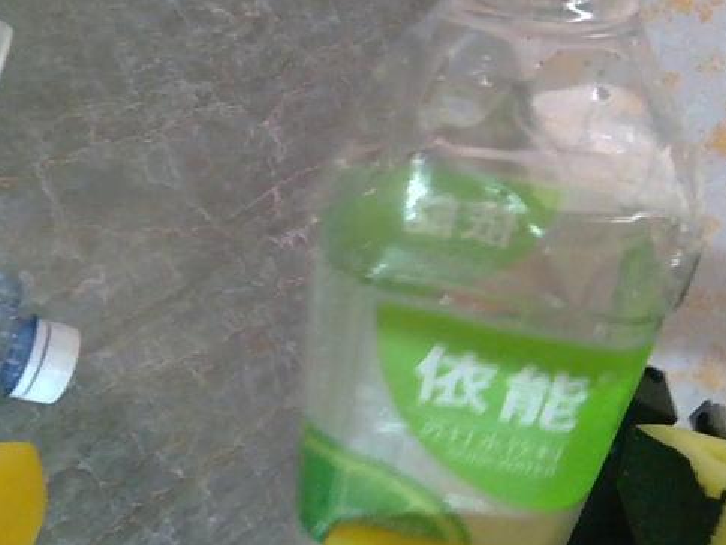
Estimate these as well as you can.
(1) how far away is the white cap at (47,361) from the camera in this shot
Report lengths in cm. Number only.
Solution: 21.7
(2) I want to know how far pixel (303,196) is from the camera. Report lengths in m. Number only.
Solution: 0.382
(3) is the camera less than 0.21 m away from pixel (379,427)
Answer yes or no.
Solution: yes
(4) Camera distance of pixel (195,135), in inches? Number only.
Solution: 13.1
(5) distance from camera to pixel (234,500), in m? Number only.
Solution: 0.315
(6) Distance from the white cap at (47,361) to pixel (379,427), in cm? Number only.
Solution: 15.9
